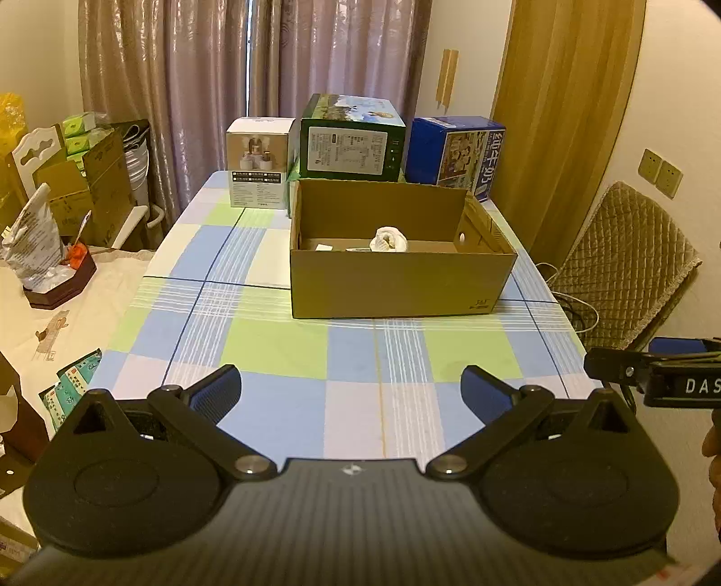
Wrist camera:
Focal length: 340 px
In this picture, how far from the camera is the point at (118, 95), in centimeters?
127.9cm.

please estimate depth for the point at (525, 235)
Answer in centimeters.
104.1cm.

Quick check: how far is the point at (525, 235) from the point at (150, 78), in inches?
71.2in.

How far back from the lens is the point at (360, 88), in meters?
1.429m.

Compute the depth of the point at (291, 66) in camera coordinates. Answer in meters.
1.317m.

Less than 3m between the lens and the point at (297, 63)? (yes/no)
Yes.

